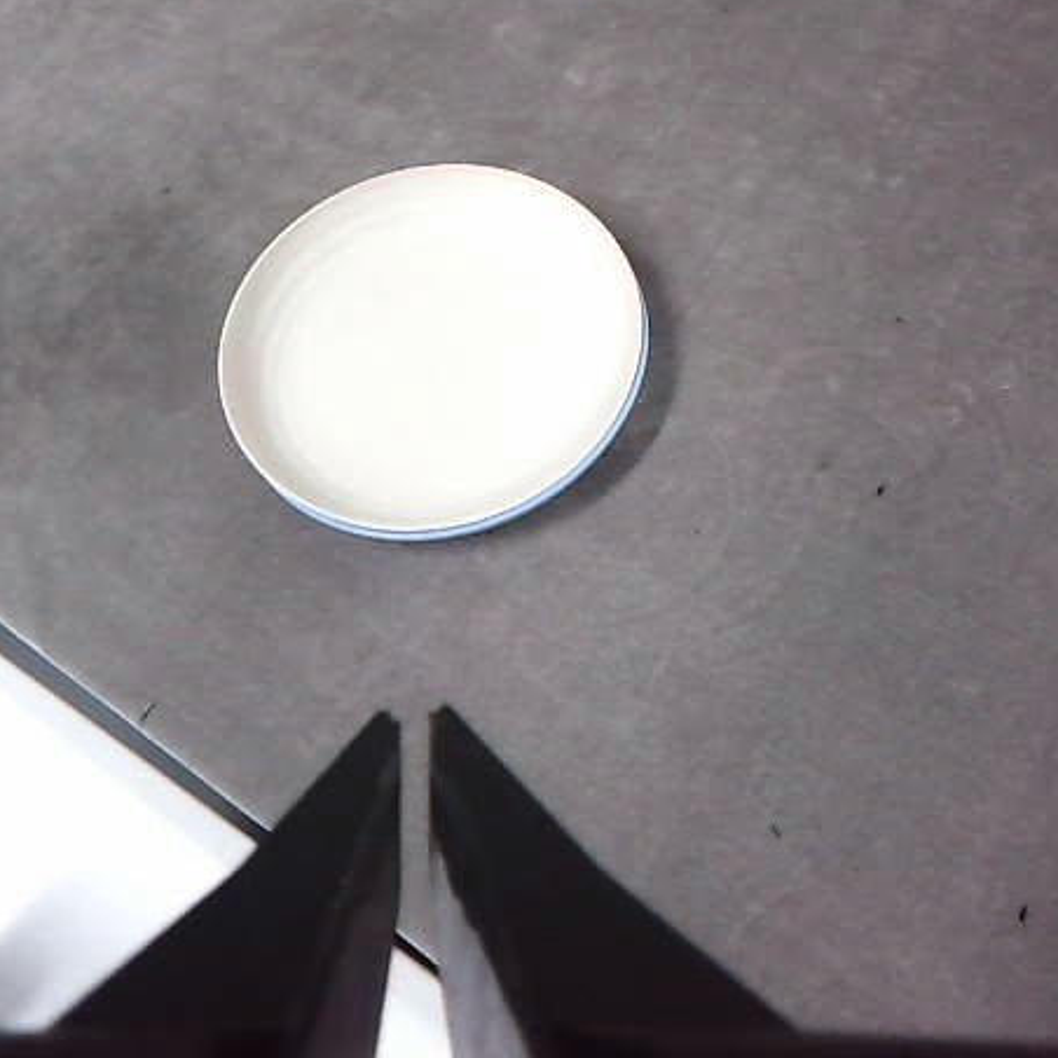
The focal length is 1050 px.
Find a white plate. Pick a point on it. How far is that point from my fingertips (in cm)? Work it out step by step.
Where the fingertips would meet: at (418, 746), depth: about 12.3 cm
White plate: at (434, 338), depth: about 51.9 cm
Ahead = object depth - fingertip depth = 51.9 - 12.3 = 39.6 cm
Right of the fingertips: about 1.1 cm
Down from the fingertips: about -10.6 cm
Distance = sqrt(ahead^2 + right^2 + down^2) = sqrt(39.6^2 + 1.1^2 + (-10.6)^2) = 41.0 cm
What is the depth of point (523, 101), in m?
0.595
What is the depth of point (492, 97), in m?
0.602
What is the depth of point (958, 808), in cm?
37.6
